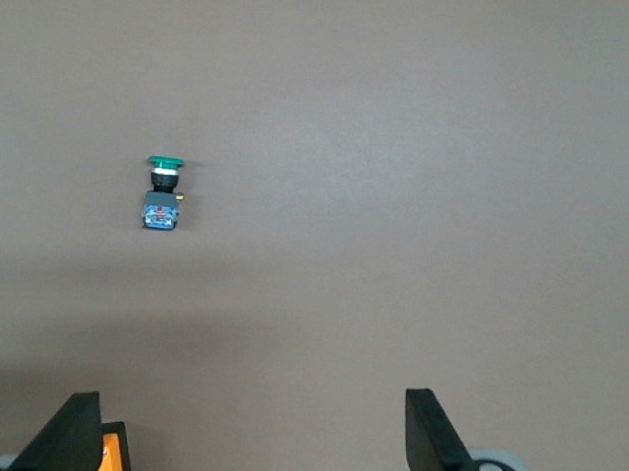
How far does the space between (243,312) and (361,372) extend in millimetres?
155

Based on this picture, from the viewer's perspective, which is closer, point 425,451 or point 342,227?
point 425,451

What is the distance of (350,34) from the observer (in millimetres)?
579

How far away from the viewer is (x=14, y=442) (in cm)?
57.6

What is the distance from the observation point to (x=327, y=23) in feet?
1.886

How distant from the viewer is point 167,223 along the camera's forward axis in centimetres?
55.0

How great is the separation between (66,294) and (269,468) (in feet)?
1.015

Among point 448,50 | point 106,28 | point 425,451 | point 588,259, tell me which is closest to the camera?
point 425,451

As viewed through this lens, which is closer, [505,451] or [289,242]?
[289,242]

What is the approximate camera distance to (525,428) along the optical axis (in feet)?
2.109

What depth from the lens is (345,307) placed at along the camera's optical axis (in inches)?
23.85

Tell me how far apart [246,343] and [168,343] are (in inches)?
3.47

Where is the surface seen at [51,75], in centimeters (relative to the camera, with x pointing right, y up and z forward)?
(-29.1, 17.7, 54.7)

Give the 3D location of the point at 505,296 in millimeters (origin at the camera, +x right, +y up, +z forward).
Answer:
(225, -72, 626)

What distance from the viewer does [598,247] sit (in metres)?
0.633

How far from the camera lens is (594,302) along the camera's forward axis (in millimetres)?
638

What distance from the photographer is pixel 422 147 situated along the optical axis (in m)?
0.599

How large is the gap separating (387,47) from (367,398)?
1.338ft

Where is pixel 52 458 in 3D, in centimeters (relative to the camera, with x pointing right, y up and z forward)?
(-6.1, -5.2, 11.8)

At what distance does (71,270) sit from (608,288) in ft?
2.066

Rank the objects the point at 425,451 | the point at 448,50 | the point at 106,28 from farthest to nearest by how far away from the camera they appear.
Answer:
the point at 448,50 → the point at 106,28 → the point at 425,451

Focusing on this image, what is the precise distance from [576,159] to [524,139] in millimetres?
68
